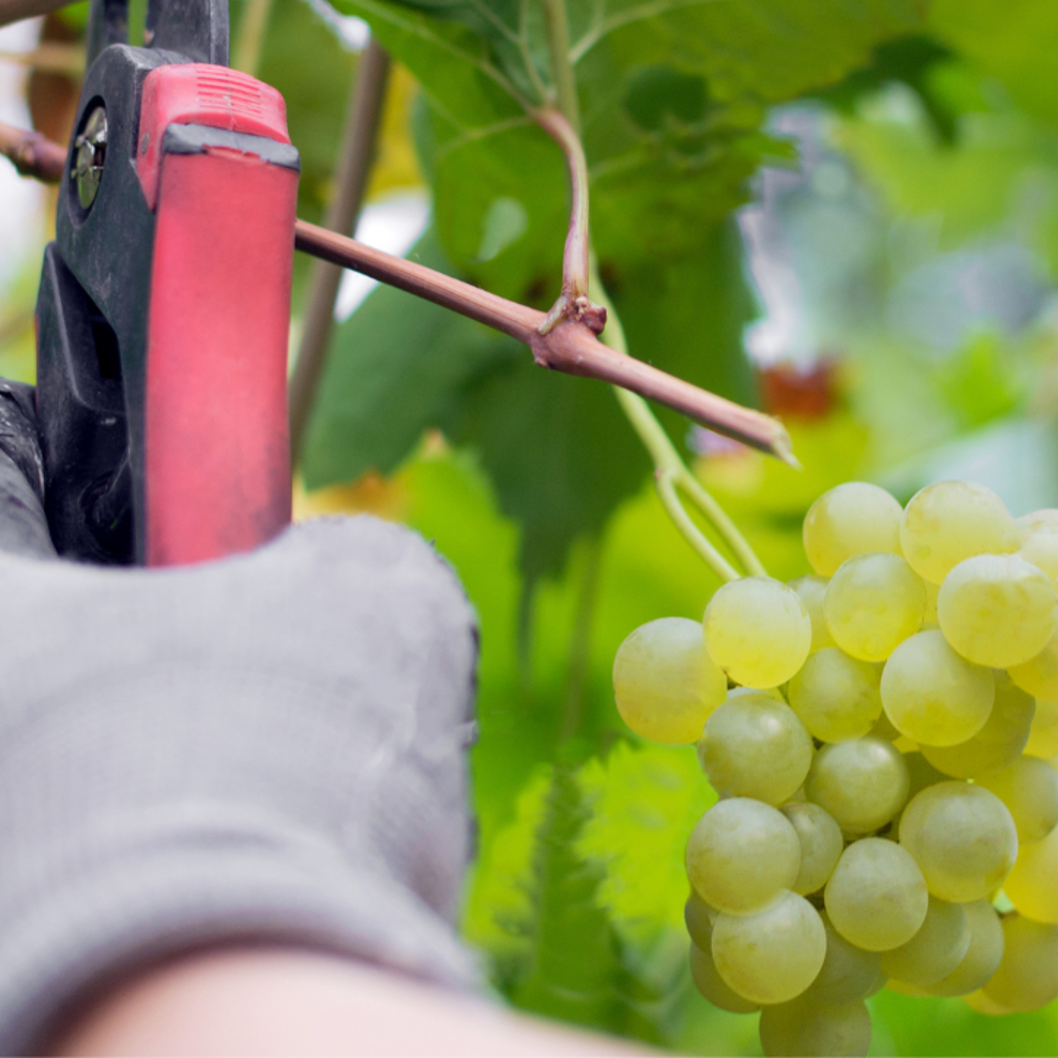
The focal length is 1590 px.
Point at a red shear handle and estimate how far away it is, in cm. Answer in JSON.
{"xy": [215, 316], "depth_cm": 21.7}
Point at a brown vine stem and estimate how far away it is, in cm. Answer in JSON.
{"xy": [548, 344], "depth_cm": 25.3}
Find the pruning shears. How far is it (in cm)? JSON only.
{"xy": [167, 250], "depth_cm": 21.7}
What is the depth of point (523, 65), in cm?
36.4
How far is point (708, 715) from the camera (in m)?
0.266
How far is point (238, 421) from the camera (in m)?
0.215
